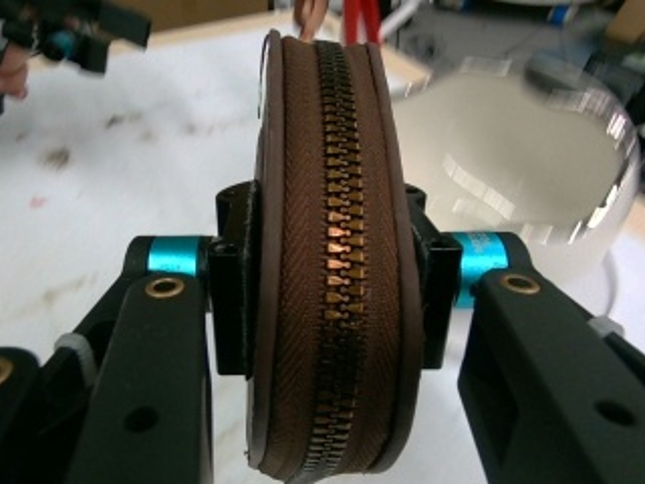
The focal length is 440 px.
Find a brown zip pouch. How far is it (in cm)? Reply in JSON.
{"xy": [337, 357], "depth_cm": 7.7}
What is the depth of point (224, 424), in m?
0.208
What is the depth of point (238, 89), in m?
0.439
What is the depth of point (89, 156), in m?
0.358
